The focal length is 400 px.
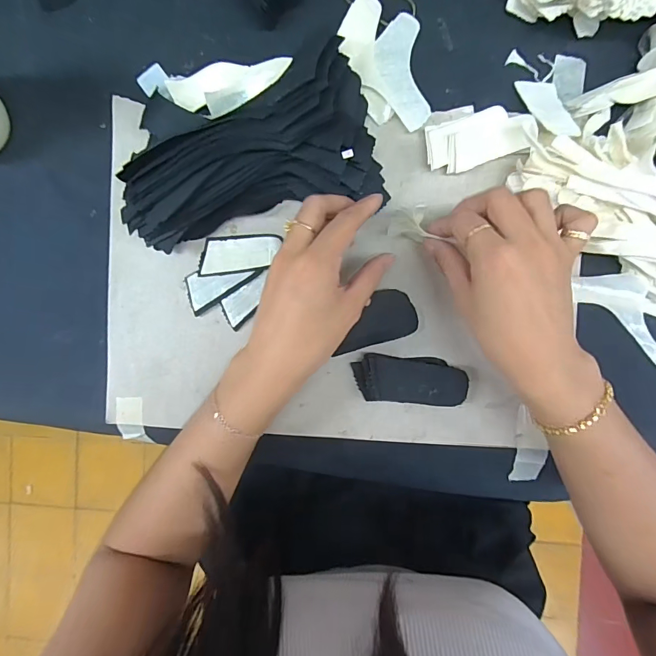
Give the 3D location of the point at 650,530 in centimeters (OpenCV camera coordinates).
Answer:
(20.2, 12.7, 26.3)

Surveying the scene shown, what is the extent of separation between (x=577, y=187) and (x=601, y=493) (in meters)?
0.211

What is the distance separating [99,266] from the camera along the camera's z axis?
1.101 ft

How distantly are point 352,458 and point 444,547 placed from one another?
0.127 meters

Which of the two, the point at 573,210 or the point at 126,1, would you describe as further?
the point at 126,1

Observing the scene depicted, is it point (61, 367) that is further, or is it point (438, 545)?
point (438, 545)

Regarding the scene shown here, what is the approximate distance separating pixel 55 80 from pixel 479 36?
0.356 m

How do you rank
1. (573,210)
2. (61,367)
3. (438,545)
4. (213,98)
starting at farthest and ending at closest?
1. (438,545)
2. (61,367)
3. (213,98)
4. (573,210)

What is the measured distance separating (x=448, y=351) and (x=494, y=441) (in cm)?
8.5

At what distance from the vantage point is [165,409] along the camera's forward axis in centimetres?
34.0

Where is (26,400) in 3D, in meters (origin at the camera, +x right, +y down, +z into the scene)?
(-0.271, 0.065, 0.350)

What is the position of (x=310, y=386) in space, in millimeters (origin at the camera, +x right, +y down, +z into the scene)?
(-15, 49, 341)

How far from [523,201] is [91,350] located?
14.03 inches

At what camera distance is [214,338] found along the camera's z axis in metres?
0.339

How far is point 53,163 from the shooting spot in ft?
1.122

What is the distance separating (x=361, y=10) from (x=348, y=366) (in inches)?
11.08

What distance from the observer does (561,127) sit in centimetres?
29.6

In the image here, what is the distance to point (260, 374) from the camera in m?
0.261

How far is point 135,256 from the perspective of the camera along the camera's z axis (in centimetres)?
33.7

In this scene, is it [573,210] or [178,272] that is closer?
[573,210]

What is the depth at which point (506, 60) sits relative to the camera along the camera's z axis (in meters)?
0.321

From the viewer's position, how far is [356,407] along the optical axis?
33.9 centimetres

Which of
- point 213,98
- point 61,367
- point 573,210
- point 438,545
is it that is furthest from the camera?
point 438,545
